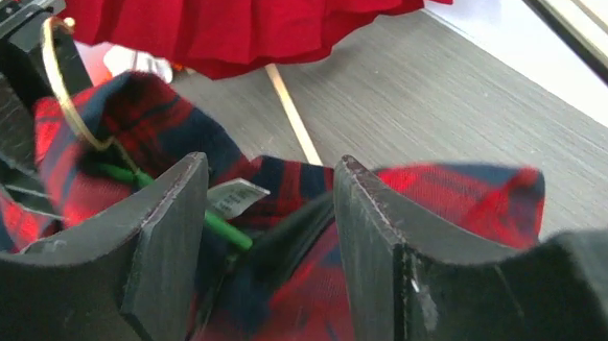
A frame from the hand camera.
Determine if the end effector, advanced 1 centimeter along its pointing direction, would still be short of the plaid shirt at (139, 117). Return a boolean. True
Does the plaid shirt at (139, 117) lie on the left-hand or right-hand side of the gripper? Looks like left.
